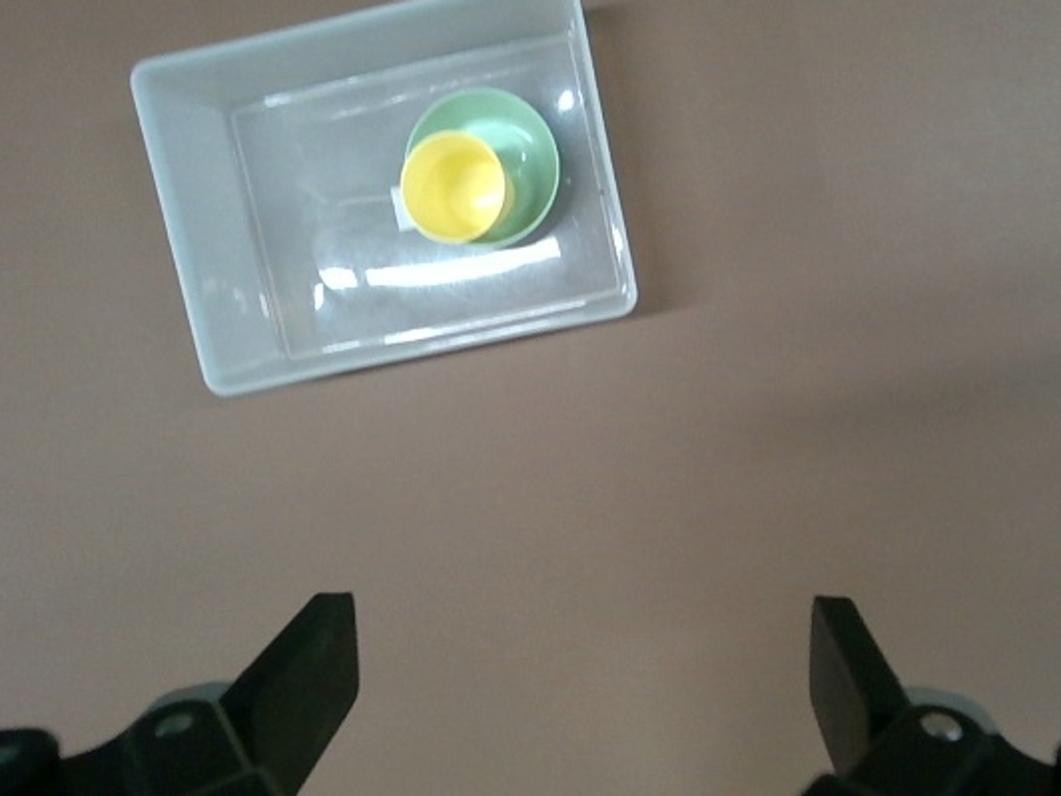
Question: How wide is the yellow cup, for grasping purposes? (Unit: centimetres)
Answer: around 7.4 centimeters

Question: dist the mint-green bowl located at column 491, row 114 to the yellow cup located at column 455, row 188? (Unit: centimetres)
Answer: around 10.1 centimeters

